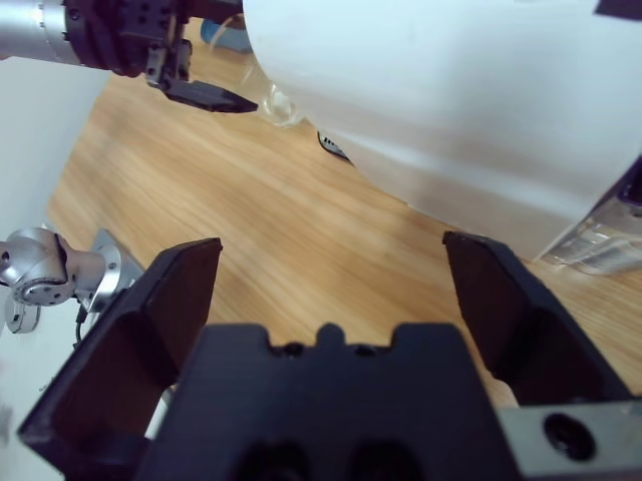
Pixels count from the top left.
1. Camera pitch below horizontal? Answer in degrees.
60 deg
